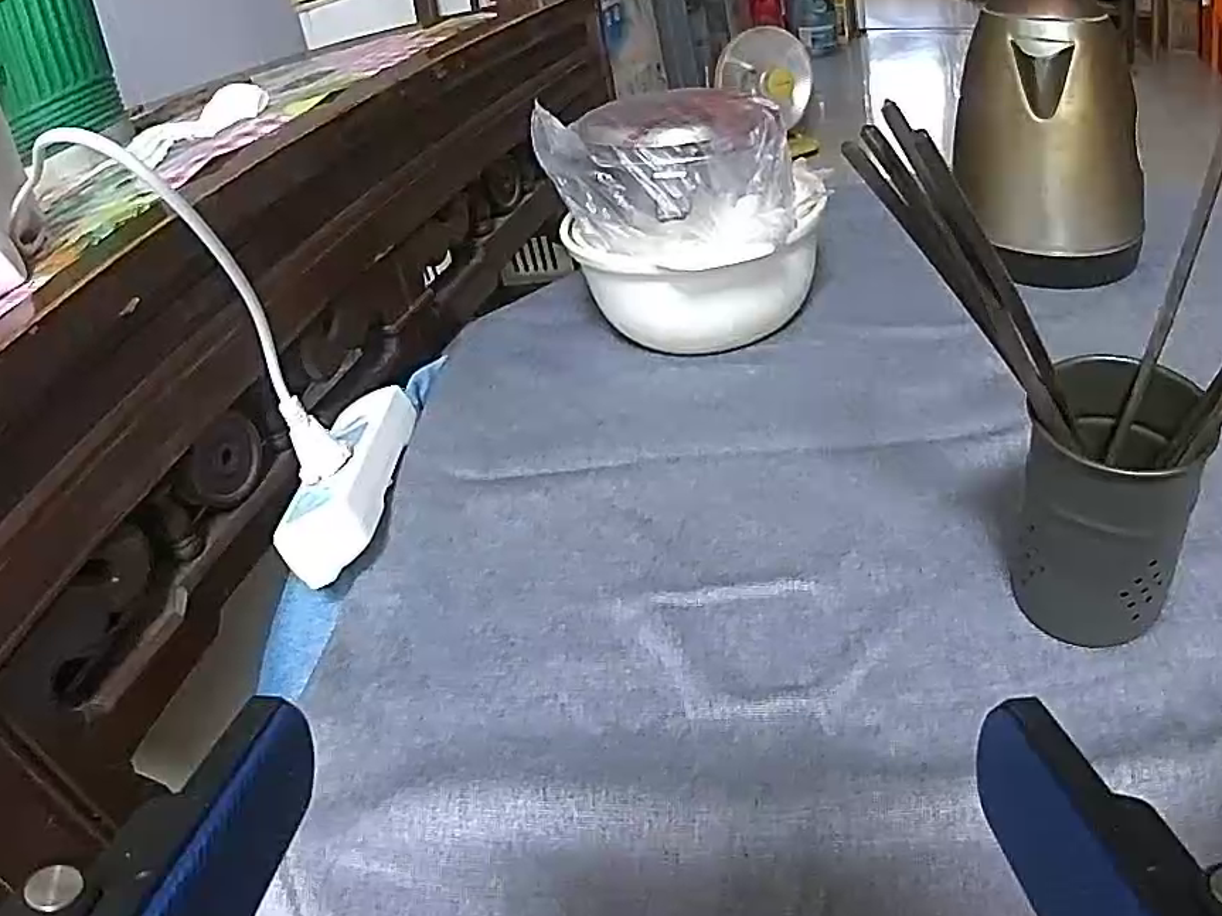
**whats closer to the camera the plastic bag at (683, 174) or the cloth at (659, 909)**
That would be the cloth.

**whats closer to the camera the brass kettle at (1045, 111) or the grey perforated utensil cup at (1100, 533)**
That would be the grey perforated utensil cup.

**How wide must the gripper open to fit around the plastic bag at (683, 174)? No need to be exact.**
That'd be about 15 centimetres.

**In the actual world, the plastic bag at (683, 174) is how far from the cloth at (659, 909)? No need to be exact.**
40 centimetres

